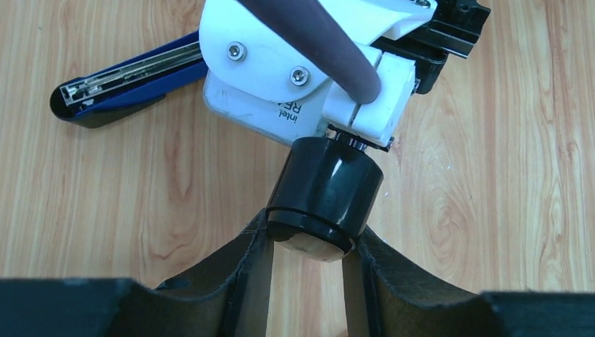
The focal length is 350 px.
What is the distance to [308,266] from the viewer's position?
0.794 ft

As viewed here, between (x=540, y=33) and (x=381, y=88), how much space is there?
0.275 meters

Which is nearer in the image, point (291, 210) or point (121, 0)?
point (291, 210)

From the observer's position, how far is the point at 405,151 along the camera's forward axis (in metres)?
0.260

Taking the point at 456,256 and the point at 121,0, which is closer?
the point at 456,256

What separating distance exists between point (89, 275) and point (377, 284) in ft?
0.744

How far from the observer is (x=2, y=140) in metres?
0.247

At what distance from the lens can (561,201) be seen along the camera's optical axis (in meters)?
0.258

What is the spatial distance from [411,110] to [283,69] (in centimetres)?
18.8

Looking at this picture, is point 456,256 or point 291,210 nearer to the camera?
point 291,210

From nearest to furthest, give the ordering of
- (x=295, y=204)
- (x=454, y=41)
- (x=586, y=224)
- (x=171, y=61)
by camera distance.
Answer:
(x=295, y=204) → (x=454, y=41) → (x=171, y=61) → (x=586, y=224)

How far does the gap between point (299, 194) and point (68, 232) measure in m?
0.210

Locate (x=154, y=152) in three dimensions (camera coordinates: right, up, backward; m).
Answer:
(-0.102, 0.012, -0.251)

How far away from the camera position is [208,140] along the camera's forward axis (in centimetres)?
25.4

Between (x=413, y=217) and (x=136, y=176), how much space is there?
202 millimetres

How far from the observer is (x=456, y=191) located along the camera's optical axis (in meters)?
0.256

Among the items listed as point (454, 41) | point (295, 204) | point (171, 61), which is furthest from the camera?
point (171, 61)

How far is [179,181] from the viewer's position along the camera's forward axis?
0.814ft

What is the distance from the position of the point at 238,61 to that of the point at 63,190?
20.8 centimetres

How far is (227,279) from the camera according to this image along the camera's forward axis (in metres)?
0.077

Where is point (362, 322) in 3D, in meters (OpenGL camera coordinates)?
(0.019, -0.044, -0.097)

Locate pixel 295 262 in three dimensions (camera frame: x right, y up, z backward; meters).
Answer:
(-0.001, -0.066, -0.242)

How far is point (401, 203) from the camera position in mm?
253
